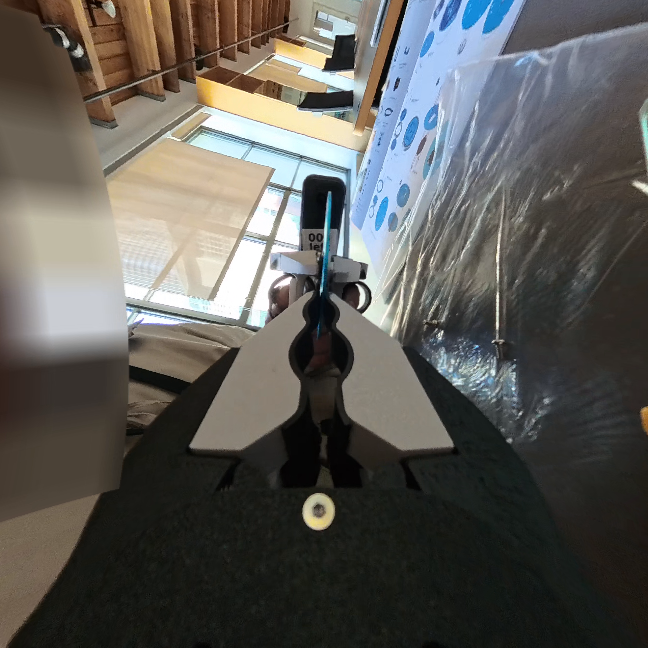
how far is it the spot at (275, 444) to the thin round plate at pixel (326, 259) -> 9.9 cm.
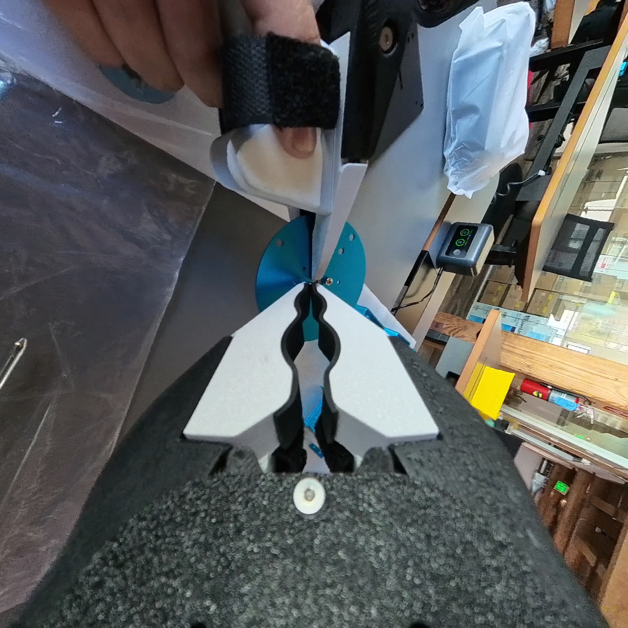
how far is it the black strap at pixel (282, 85) to the dark table at pixel (85, 254) -> 12.1 cm.
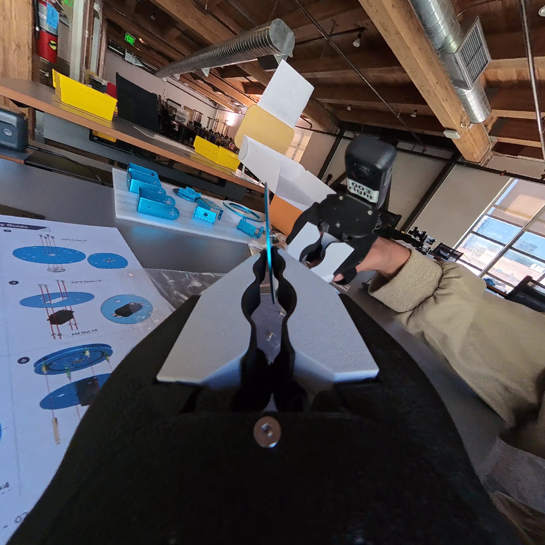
how far is it the open cardboard box at pixel (283, 212) to the printed assembly sheet at pixel (59, 295) -> 57.8 cm.
